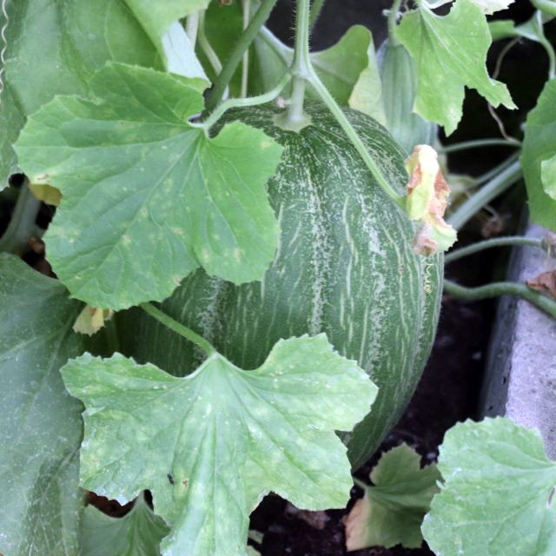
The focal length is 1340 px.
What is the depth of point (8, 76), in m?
0.774
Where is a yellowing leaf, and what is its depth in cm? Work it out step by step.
Location: (428, 201)
Endpoints: (420, 145), (435, 252)
Apparent size = sqrt((435 - 420)**2 + (252 - 145)**2) = 108 px
Physical size ~ 5.8 cm
Distance from the camera = focal length * physical size / apparent size = 1340 * 5.8 / 108 = 72.0 cm
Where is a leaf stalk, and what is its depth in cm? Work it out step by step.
Location: (242, 103)
Endpoints: (193, 126), (290, 80)
Apparent size = sqrt((290 - 193)**2 + (126 - 80)**2) = 107 px
Physical size ~ 6.0 cm
Distance from the camera = focal length * physical size / apparent size = 1340 * 6.0 / 107 = 75.1 cm
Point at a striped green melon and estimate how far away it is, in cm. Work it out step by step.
Location: (320, 274)
Endpoints: (254, 366), (395, 144)
Apparent size = sqrt((395 - 254)**2 + (366 - 144)**2) = 263 px
Physical size ~ 16.0 cm
Distance from the camera = focal length * physical size / apparent size = 1340 * 16.0 / 263 = 81.5 cm
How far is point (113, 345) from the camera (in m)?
0.926
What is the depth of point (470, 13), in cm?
80.4
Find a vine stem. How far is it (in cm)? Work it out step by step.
Location: (492, 245)
Endpoints: (444, 255), (542, 240)
Apparent size = sqrt((542 - 444)**2 + (255 - 240)**2) = 99 px
Physical size ~ 7.7 cm
Distance from the camera = focal length * physical size / apparent size = 1340 * 7.7 / 99 = 104.2 cm
